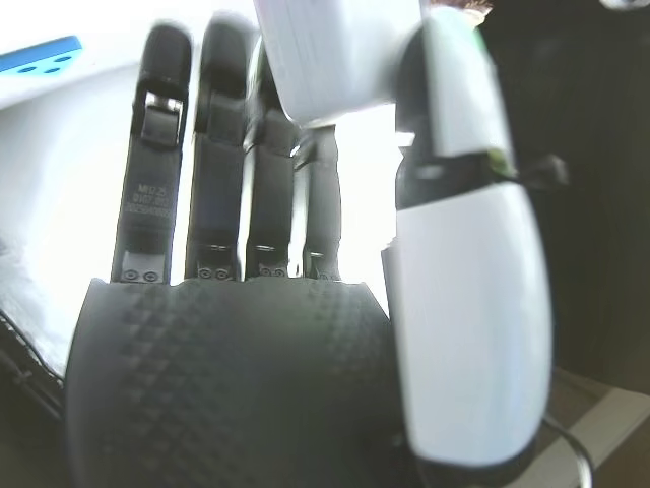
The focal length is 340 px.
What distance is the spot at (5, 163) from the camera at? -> around 34.9 cm
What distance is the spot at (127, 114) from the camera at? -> around 37.5 cm
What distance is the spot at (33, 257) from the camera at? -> around 38.3 cm
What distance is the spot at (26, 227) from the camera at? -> around 37.2 cm
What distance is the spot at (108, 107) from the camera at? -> around 36.6 cm
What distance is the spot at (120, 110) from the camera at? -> around 37.1 cm
